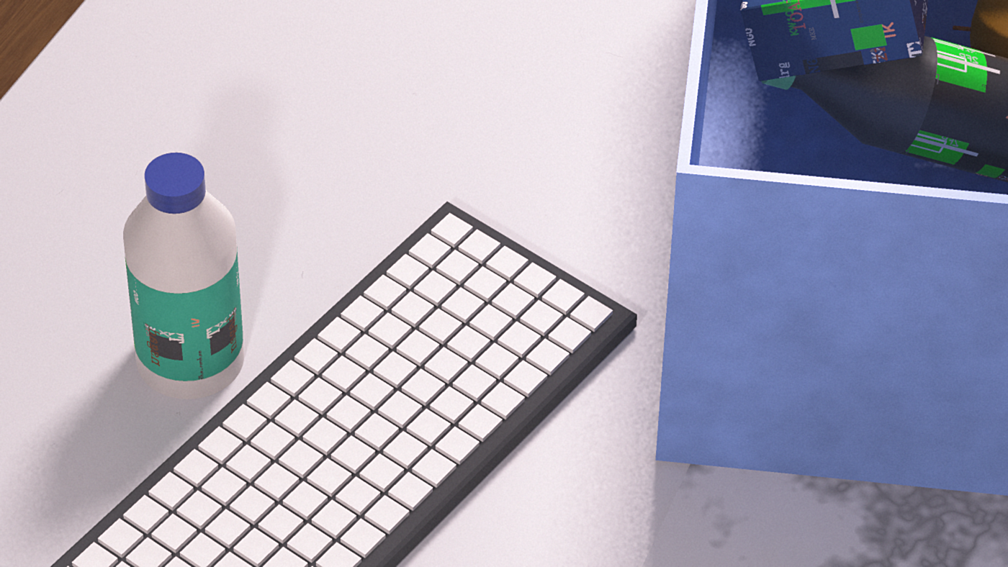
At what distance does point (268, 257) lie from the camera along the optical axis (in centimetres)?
190.3

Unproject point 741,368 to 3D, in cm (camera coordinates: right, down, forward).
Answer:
(11.9, 4.3, 174.9)

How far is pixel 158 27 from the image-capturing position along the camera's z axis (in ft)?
6.618

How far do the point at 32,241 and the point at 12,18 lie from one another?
102.6 cm

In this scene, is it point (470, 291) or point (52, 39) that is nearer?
point (470, 291)

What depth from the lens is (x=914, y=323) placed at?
67.23 inches

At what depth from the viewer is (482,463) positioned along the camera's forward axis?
1795 mm

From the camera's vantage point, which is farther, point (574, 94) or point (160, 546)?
point (574, 94)

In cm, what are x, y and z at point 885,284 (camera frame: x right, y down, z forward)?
(18.4, 0.1, 168.9)

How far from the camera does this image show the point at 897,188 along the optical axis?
164.1 centimetres

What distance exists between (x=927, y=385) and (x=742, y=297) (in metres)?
0.109

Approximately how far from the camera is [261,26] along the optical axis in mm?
2018

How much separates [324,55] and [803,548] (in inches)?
17.02

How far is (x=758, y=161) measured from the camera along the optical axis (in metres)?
1.948

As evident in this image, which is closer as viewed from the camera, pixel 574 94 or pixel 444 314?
pixel 444 314

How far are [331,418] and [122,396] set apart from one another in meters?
0.115

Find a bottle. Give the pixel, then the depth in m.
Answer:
(183, 283), 1.767 m

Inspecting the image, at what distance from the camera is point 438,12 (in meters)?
2.028
